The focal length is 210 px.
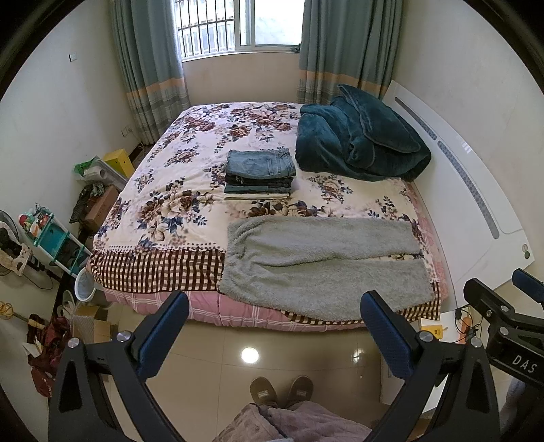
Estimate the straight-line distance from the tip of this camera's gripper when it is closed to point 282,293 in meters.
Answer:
0.585

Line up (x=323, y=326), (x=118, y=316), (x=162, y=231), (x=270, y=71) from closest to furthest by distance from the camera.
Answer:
1. (x=323, y=326)
2. (x=162, y=231)
3. (x=118, y=316)
4. (x=270, y=71)

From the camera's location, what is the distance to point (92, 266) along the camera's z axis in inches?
30.00

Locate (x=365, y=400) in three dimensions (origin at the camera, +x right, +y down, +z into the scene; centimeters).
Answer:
(53.8, 94.0, 80.5)

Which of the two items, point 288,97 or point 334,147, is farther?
point 288,97

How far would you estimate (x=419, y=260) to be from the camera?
76.6 cm

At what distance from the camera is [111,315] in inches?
42.06

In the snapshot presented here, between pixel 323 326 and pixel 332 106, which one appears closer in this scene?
pixel 323 326

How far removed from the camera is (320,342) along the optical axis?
103.5 cm

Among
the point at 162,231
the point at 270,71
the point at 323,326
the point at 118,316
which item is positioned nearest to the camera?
the point at 323,326

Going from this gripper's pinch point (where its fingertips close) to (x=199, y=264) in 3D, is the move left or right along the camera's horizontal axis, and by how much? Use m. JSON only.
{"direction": "left", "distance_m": 0.271}

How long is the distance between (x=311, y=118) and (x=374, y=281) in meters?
0.990

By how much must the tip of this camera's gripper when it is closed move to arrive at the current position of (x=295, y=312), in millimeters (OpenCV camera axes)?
(86, 230, 532)

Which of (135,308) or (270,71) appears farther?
(270,71)

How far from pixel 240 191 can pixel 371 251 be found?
0.630m

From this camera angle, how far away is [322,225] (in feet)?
2.847

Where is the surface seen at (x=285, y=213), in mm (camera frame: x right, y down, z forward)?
(65, -89, 922)

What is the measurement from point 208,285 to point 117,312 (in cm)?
97.9

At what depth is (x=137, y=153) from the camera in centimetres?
209.7

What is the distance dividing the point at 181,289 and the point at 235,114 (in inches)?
54.92

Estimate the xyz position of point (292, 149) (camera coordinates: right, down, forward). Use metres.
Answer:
(0.133, -0.512, 1.188)

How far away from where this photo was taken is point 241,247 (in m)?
0.793

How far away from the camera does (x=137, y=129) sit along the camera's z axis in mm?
1989

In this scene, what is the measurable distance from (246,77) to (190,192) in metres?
1.413

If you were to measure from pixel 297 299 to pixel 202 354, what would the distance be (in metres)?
0.729

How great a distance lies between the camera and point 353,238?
825 mm

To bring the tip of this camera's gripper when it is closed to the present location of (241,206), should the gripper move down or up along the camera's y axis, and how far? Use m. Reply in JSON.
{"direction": "up", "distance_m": 0.156}
